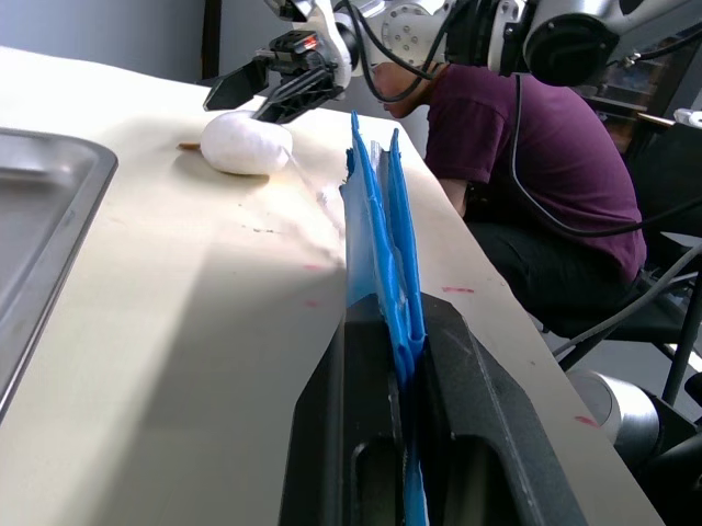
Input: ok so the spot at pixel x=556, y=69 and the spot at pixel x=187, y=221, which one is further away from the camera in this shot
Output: the spot at pixel x=556, y=69
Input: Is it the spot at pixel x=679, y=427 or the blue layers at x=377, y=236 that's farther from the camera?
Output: the spot at pixel x=679, y=427
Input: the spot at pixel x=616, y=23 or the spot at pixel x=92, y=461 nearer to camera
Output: the spot at pixel x=92, y=461
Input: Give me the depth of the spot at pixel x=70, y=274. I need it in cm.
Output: about 19.8 cm
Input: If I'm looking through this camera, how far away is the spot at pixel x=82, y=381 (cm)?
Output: about 14.8 cm
